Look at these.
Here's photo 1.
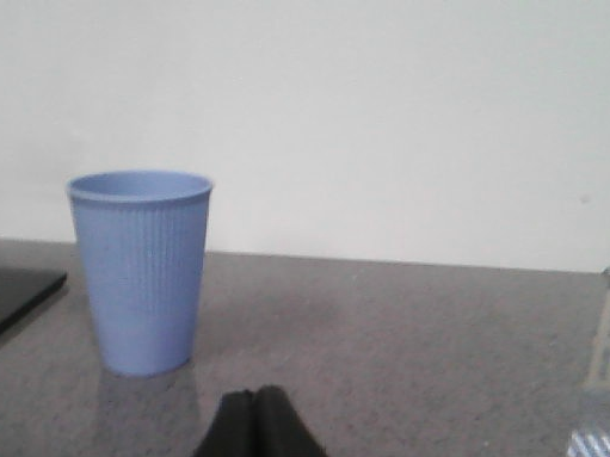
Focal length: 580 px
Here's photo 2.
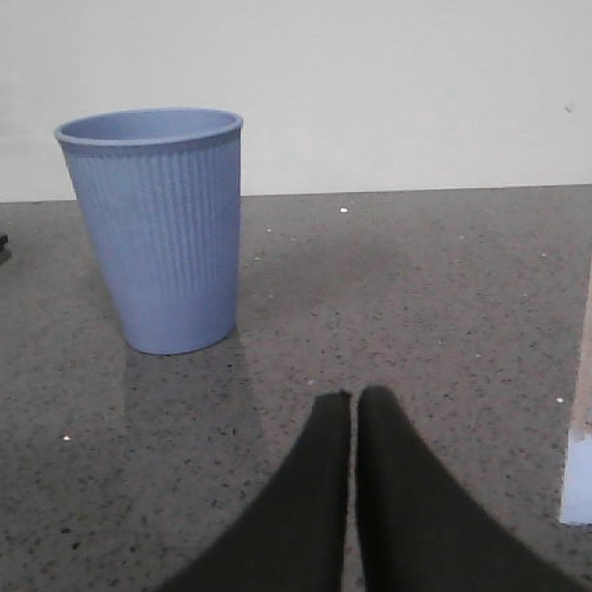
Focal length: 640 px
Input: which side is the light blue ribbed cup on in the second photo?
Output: Left
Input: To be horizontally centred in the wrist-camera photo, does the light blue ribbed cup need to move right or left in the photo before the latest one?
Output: Right
